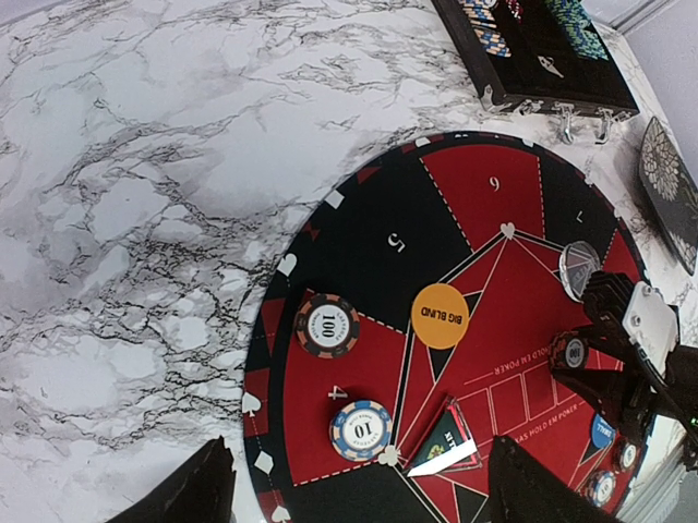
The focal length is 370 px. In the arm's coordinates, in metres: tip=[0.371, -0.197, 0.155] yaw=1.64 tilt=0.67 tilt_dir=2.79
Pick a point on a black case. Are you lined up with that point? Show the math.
Black case: pixel (513, 84)
Spot straight below the gripper: (291, 388)
Error right in the picture ≈ 0.192 m
Error up in the picture ≈ 0.258 m
Picture right, in the arm's axes = (cos(yaw), sin(yaw)) = (cos(1.64), sin(1.64)) = (-0.069, 0.998)
Picture up, in the arm's axes = (-sin(yaw), cos(yaw)) = (-0.998, -0.069)
Move = error right × picture right + error up × picture up = 0.192 × (-0.069, 0.998) + 0.258 × (-0.998, -0.069) = (-0.271, 0.174) m
Goal = tip + move = (0.371, -0.197) + (-0.271, 0.174) = (0.100, -0.023) m
Distance to move = √((-0.271)² + 0.174²) = 0.322 m
Lined up (within 0.02 m)? 0.322 ≥ 0.02, so no
